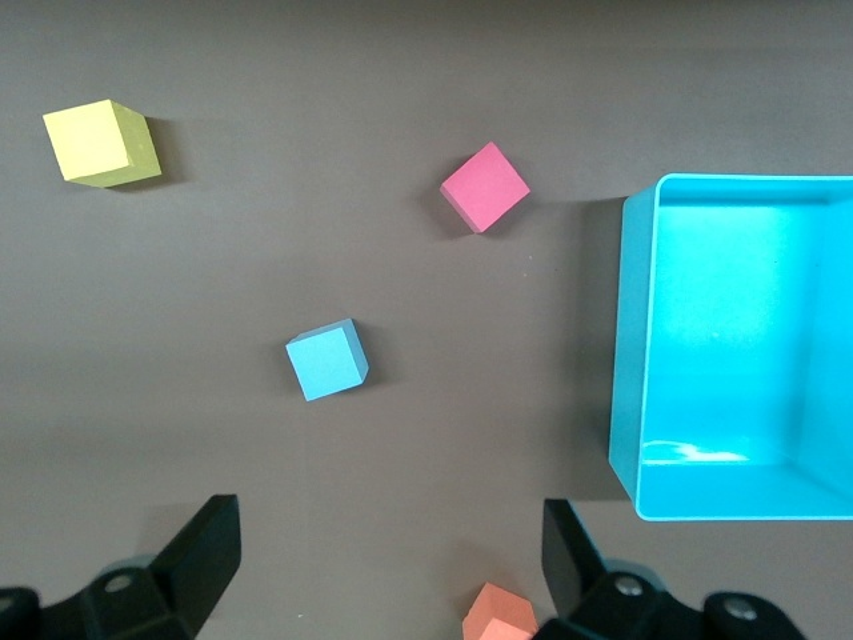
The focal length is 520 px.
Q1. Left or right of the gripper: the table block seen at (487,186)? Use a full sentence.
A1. Measured against the claw, the table block seen at (487,186) lies right.

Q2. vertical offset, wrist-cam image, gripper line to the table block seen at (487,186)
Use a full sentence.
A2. For the arm to point straight at the table block seen at (487,186), its up/down shift in the gripper's own frame is 148 millimeters up.

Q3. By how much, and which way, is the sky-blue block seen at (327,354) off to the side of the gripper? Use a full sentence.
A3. To be in line with the sky-blue block seen at (327,354), the fingertips should slide 84 millimeters to the left.

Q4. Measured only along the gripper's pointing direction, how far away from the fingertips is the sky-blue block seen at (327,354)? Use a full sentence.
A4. Counting only the direction the gripper points, the sky-blue block seen at (327,354) is ahead of the jaw tips by 333 millimeters.

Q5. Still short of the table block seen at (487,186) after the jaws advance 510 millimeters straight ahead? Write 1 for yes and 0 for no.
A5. 0

